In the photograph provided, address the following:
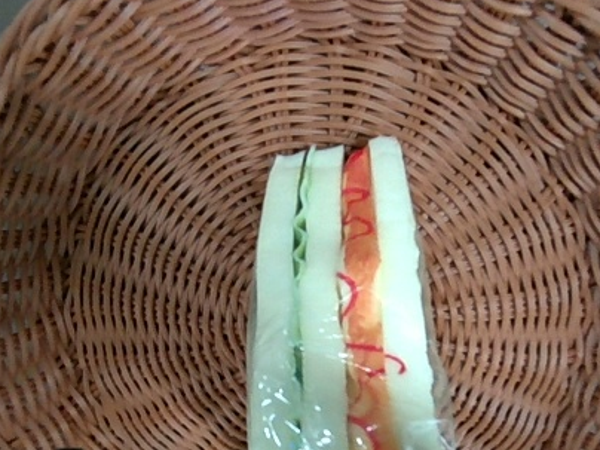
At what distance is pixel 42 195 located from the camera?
22.5 cm

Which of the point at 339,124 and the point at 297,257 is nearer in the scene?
the point at 297,257

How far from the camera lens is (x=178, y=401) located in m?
0.244

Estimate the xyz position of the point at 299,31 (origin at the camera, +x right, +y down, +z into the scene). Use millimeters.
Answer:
(0, -70, 217)

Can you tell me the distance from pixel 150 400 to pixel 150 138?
11.2 cm

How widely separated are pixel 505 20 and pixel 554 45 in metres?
0.017

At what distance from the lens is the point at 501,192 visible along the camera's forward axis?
0.219 m

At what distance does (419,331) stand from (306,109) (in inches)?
4.07

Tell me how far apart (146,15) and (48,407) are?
0.162 meters

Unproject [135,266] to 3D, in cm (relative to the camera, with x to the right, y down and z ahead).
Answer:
(-6.8, 1.7, 23.8)

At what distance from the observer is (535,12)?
0.181m

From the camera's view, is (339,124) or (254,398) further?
(339,124)

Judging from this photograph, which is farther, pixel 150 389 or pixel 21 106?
pixel 150 389

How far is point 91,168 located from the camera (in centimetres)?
23.6

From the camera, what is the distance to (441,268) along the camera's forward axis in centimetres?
22.3

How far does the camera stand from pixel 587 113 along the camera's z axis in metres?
0.194

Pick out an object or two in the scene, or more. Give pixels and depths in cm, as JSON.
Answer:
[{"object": "sandwich", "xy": [339, 352], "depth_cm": 15.3}, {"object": "basket weave", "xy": [86, 219], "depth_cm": 24.0}]

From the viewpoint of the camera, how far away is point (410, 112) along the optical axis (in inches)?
8.66
